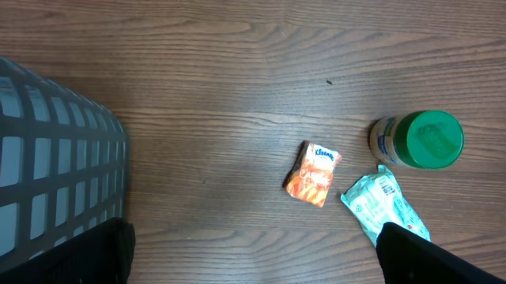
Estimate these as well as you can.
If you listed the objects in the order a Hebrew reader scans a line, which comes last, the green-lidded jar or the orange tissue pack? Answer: the orange tissue pack
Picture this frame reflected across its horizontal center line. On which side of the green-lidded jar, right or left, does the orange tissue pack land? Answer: left
